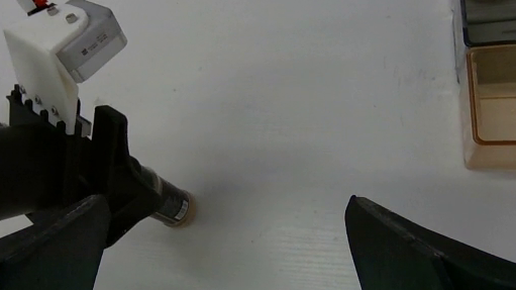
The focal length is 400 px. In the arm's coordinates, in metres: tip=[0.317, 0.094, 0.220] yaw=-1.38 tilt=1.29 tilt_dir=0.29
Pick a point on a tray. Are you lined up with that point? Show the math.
Tray: pixel (503, 142)
Spot straight below the gripper: (316, 272)
Gap right in the picture: about 0.142 m
Gap up in the picture: about 0.070 m
Picture right, in the arm's axes = (cos(yaw), sin(yaw)) = (cos(-1.38), sin(-1.38)) = (0.190, -0.982)
Picture up, in the arm's axes = (-sin(yaw), cos(yaw)) = (0.982, 0.190)
Move = gap right * picture right + gap up * picture up = 0.142 * (0.190, -0.982) + 0.070 * (0.982, 0.190) = (0.096, -0.126) m
Target = tip + move = (0.317, 0.094) + (0.096, -0.126) = (0.413, -0.032) m
Distance to move = sqrt(0.096^2 + (-0.126)^2) = 0.158 m
Lined up (within 0.02 m)? 0.158 >= 0.02, so no
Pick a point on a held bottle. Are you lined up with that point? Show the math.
Held bottle: pixel (170, 206)
Spot straight below the gripper: (316, 272)
Gap right in the picture: about -0.122 m
Gap up in the picture: about 0.058 m
Picture right, in the arm's axes = (cos(yaw), sin(yaw)) = (cos(-1.38), sin(-1.38)) = (0.190, -0.982)
Picture up, in the arm's axes = (-sin(yaw), cos(yaw)) = (0.982, 0.190)
Move = gap right * picture right + gap up * picture up = -0.122 * (0.190, -0.982) + 0.058 * (0.982, 0.190) = (0.034, 0.131) m
Target = tip + move = (0.317, 0.094) + (0.034, 0.131) = (0.351, 0.225) m
Distance to move = sqrt(0.034^2 + 0.131^2) = 0.135 m
Lined up (within 0.02 m)? 0.135 >= 0.02, so no
